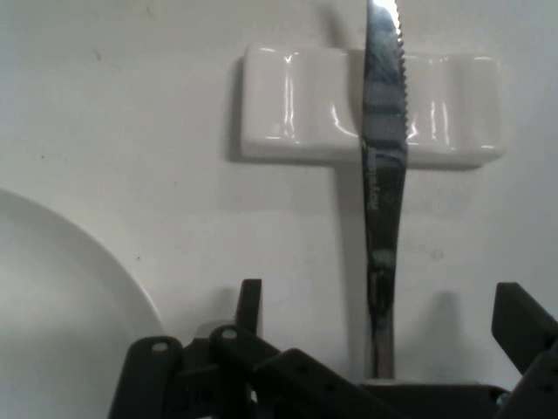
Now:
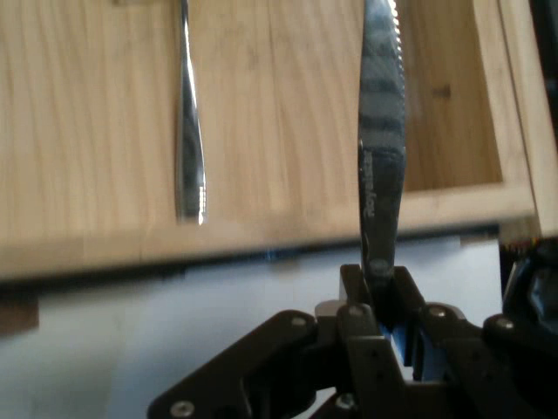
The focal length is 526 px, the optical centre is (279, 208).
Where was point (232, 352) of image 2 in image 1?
on the gripper
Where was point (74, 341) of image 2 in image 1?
out of view
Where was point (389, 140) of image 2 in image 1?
moved
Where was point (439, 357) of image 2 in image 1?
on the gripper
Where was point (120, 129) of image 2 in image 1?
out of view
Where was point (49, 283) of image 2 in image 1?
out of view
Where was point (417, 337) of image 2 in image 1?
on the gripper
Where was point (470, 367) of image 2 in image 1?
on the gripper
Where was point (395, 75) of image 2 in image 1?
moved
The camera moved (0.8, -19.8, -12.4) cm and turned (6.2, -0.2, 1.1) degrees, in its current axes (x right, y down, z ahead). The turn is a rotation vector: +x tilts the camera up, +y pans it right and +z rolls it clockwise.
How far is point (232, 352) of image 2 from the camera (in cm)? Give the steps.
Same point in image 1: it moves with the camera, so can't triangulate
Depth: about 12.1 cm
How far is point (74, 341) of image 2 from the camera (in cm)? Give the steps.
Same point in image 1: out of view, so can't triangulate
Depth: about 35.4 cm
